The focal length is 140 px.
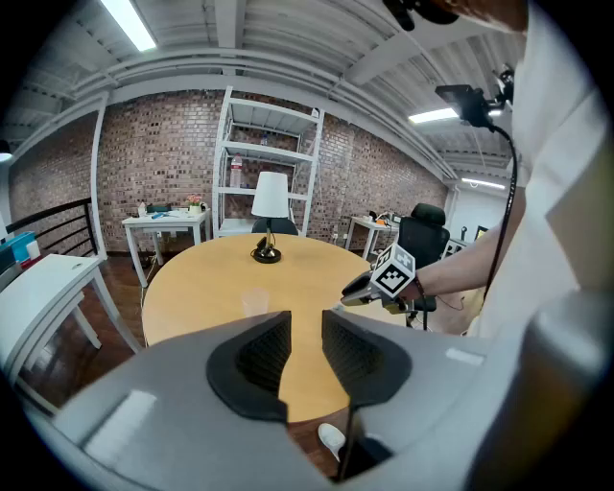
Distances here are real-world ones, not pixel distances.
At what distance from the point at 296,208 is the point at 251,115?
1.44 meters

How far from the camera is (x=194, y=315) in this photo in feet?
1.01

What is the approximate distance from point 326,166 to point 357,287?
231.9cm

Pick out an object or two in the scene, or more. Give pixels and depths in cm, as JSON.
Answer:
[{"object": "cup", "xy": [254, 303], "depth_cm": 34.8}]

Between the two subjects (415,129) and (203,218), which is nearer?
(203,218)

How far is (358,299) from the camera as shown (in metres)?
0.33

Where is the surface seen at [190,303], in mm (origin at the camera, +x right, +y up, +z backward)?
(-347, -177, -342)

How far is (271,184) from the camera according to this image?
534 millimetres

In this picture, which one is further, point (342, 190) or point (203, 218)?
point (342, 190)

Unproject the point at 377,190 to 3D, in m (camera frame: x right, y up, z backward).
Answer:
(1.481, 1.139, -2.794)

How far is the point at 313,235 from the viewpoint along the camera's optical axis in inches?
101.64

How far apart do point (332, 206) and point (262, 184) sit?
212.9 cm

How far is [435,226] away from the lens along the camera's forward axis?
1.15 metres

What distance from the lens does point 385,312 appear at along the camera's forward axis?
0.43 m

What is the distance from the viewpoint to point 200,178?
5.193ft

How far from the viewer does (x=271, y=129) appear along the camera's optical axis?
1.63 m

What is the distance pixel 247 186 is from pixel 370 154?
7.731 feet

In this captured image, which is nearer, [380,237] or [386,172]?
[386,172]
